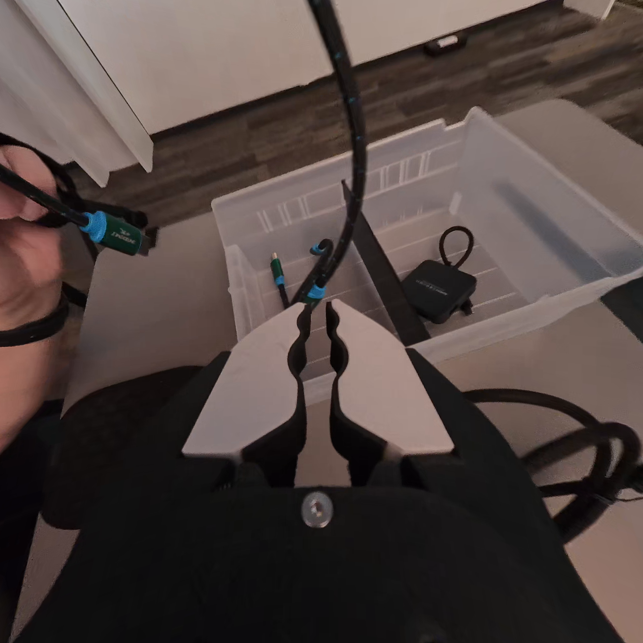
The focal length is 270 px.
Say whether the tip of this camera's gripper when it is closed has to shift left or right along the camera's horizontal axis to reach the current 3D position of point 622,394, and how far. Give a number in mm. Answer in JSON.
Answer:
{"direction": "right", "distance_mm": 247}

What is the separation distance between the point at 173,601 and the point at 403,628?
0.033m

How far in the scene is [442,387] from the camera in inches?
3.18

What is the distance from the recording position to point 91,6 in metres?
1.557

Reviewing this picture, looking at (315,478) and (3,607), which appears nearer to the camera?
(315,478)

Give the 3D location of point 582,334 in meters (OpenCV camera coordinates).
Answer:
(0.240, 0.012, 0.248)

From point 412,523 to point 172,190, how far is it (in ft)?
7.278

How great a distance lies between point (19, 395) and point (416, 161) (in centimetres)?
44.8

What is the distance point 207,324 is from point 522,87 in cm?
239.9

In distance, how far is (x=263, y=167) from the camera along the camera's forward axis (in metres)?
1.743

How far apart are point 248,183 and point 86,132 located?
1.205 m

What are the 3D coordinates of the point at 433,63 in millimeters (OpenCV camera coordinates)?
(831, -1905, 1994)

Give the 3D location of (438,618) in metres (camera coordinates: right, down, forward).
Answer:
(0.017, 0.042, 0.038)

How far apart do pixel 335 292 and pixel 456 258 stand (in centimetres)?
14.3

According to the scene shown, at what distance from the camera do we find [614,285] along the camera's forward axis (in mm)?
171

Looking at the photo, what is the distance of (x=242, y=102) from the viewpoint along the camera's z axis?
2103 mm

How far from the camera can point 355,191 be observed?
0.117 m

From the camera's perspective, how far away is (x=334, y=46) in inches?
3.33

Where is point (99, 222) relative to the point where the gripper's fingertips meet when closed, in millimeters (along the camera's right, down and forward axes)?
(-130, -51, 14)

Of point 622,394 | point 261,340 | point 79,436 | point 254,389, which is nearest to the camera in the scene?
point 254,389

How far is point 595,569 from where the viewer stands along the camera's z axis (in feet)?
0.586

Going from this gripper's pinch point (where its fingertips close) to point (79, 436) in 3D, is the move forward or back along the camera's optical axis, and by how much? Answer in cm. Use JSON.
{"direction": "forward", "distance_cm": 12.3}

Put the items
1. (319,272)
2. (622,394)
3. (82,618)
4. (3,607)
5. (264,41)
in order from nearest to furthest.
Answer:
(82,618) → (319,272) → (622,394) → (3,607) → (264,41)

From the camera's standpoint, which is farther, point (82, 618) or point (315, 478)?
point (315, 478)

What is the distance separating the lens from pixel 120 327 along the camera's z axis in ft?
1.145

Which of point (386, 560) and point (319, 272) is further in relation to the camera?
point (319, 272)

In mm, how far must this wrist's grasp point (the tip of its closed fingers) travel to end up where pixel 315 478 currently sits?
167
